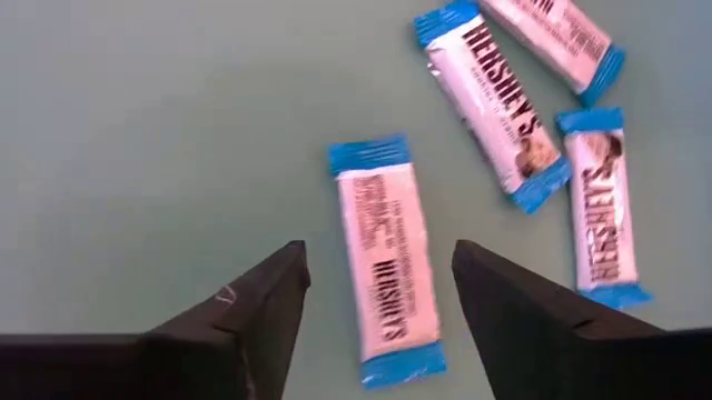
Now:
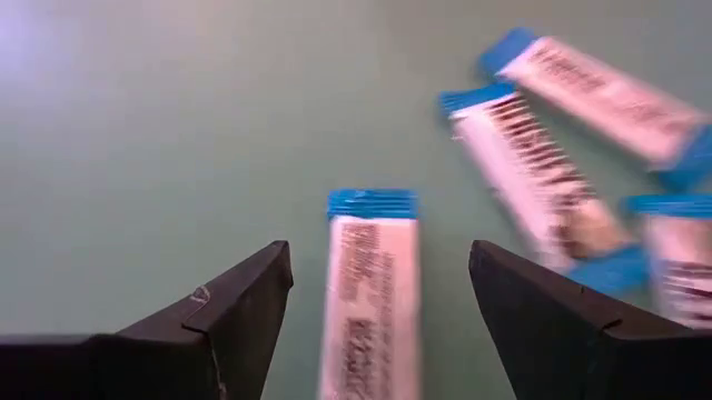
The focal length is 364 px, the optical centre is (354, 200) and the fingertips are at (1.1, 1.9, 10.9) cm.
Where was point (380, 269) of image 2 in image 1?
[391, 215]
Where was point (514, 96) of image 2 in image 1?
[480, 22]
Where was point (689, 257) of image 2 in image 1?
[594, 162]
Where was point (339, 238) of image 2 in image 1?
[351, 194]
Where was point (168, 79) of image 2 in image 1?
out of view
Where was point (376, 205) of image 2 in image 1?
[375, 153]
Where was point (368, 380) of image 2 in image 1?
[397, 302]
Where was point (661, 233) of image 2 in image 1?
[580, 146]
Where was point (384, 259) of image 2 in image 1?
[392, 205]
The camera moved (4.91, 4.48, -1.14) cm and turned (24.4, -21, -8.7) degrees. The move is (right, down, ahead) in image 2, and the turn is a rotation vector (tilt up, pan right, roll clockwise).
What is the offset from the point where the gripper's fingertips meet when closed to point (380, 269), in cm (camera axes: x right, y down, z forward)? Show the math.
In image 1: (391, 215)
Lens distortion: small
Corrected for the turn = (391, 215) rotated by (-24.4, 21, 8.7) degrees = (537, 417)
Disparity in x = 537 - 380 = 157 px
Pixels from centre = 537 - 354 = 183 px
Depth = (focal length * move right - pixels from centre * move ahead) / disparity = (364 * 4.91 - 183 * (-1.14)) / 157 = (1787.24 - (-208.62)) / 157 = 1995.86 / 157 = 12.7 cm
Right of the camera = (x - centre x) * depth / focal length = (380 - 354) * 12.7 / 364 = 0.9 cm
Down from the camera = (y - centre y) * depth / focal length = (269 - 200) * 12.7 / 364 = 2.4 cm
Offset = (right, down, depth) - fingertips = (0.9, 2.4, 12.7) - (1.1, 1.9, 10.9) = (-0.2, 0.5, 1.8) cm
If I closed now, would that point be between the fingertips? maybe
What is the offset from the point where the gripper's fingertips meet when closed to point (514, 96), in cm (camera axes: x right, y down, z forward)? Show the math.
In image 1: (480, 22)
Lens distortion: small
Corrected for the turn = (480, 22) rotated by (-24.4, 21, 8.7) degrees = (654, 205)
Disparity in x = 654 - 514 = 140 px
Pixels from centre = 654 - 354 = 300 px
Depth = (focal length * move right - pixels from centre * move ahead) / disparity = (364 * 4.91 - 300 * (-1.14)) / 140 = (1787.24 - (-342)) / 140 = 2129.24 / 140 = 15.2 cm
Right of the camera = (x - centre x) * depth / focal length = (514 - 354) * 15.2 / 364 = 6.7 cm
Down from the camera = (y - centre y) * depth / focal length = (96 - 200) * 15.2 / 364 = -4.3 cm
Offset = (right, down, depth) - fingertips = (6.7, -4.3, 15.2) - (1.1, 1.9, 10.9) = (5.6, -6.2, 4.3) cm
If I closed now, would that point be between the fingertips? no
